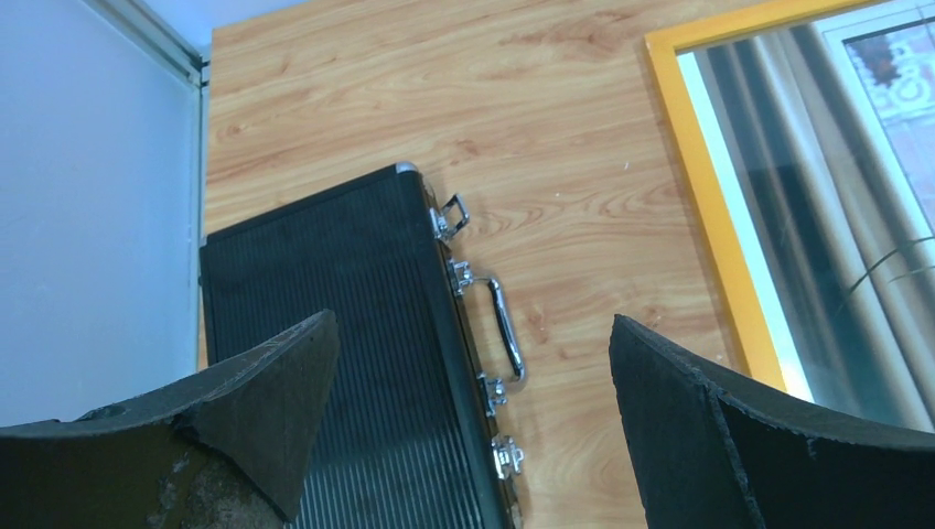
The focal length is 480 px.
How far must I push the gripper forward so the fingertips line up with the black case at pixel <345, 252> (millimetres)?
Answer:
About 164 mm, forward only.
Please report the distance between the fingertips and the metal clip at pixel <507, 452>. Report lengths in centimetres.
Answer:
About 20.0 cm.
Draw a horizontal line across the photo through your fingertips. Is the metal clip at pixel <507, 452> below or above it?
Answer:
In the photo, the metal clip at pixel <507, 452> is below the fingertips.
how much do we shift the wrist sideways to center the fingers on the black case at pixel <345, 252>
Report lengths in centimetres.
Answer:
My estimate is 10.1 cm left.
